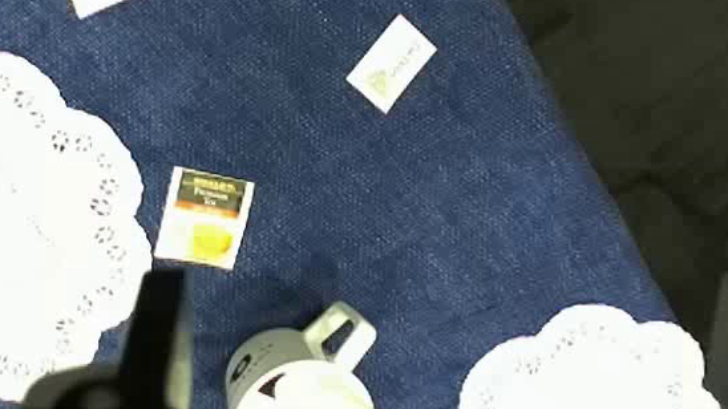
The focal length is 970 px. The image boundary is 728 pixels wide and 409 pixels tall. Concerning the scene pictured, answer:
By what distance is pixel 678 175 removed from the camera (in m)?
1.828

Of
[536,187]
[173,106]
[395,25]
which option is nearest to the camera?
[173,106]

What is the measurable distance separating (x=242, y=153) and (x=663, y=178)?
1277mm

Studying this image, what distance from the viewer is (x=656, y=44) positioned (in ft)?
5.698

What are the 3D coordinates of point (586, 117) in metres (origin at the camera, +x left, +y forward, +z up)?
(-0.380, 1.731, 0.151)

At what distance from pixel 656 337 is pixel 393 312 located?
0.236 metres

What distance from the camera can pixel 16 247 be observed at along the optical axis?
0.622 meters

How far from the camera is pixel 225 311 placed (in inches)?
27.44

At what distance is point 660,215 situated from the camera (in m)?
1.833

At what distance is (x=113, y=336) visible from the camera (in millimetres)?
665

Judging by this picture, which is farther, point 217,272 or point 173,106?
point 217,272

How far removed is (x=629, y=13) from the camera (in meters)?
1.701

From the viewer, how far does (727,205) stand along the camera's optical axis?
188.3cm

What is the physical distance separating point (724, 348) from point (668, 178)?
1.731 m

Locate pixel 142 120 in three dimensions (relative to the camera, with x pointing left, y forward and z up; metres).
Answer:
(0.148, 0.637, 0.056)

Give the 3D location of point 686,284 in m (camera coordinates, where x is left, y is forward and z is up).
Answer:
(-0.595, 1.892, -0.150)

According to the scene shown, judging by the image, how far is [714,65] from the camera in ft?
5.862

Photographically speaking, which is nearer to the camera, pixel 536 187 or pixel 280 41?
pixel 280 41

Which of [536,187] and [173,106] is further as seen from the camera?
[536,187]

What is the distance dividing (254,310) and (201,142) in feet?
0.432

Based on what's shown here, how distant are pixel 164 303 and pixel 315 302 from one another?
1.914ft

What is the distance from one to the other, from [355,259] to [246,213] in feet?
0.312

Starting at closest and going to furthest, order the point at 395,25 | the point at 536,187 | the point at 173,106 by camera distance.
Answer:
the point at 173,106 → the point at 395,25 → the point at 536,187
